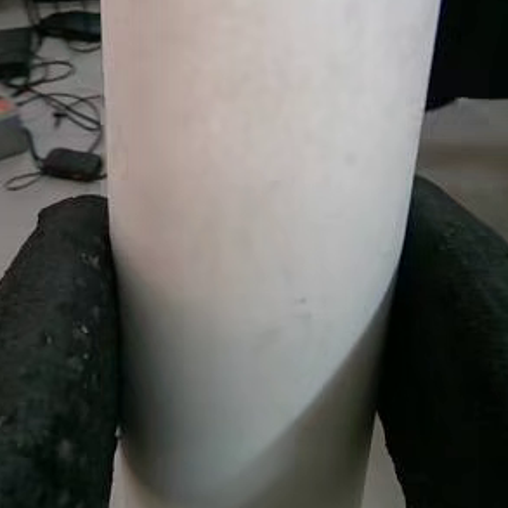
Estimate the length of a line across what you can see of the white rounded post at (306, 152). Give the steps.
Physical size: about 3.1 cm
Edge pixels: (108, 152), (415, 152)
Apparent size = 415 - 108 = 307 px
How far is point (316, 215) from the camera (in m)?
0.07
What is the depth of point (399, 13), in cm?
6.2
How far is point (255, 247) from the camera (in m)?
0.07
